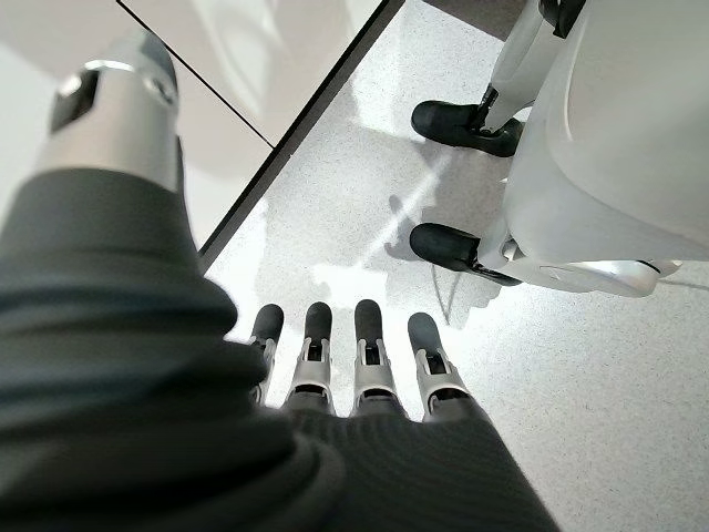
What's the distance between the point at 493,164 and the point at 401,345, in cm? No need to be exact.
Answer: about 33 cm
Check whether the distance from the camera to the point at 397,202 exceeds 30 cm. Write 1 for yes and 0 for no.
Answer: 1
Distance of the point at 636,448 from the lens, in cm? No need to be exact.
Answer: about 51 cm
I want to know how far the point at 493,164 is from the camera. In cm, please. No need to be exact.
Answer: about 57 cm
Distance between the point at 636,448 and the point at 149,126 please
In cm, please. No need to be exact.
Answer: about 72 cm
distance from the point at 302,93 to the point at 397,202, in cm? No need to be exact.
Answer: about 23 cm
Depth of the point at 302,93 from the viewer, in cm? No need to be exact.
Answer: about 56 cm
